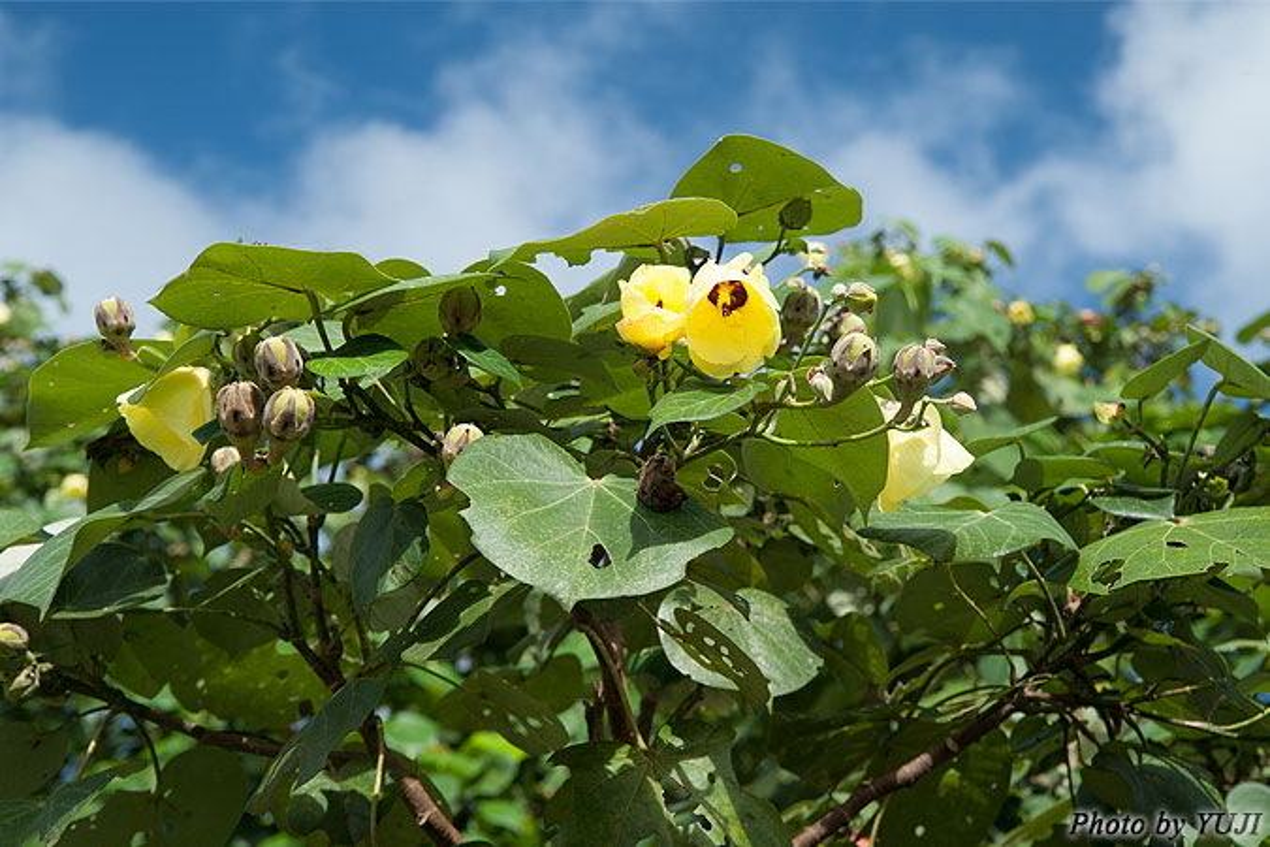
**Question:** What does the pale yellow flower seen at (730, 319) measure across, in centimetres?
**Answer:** 6.5 centimeters

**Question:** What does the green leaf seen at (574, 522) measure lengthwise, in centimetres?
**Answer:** 13.8 centimeters

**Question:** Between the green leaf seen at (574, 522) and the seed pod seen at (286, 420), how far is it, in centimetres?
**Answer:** 15.2 centimeters

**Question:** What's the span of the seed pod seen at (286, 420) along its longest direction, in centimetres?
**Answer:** 4.0 centimeters

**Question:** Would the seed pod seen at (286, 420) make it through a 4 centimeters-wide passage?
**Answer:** Yes

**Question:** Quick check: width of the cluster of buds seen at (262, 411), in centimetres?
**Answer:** 4.9 centimeters

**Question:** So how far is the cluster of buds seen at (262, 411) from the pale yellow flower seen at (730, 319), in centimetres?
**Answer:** 24.8 centimeters

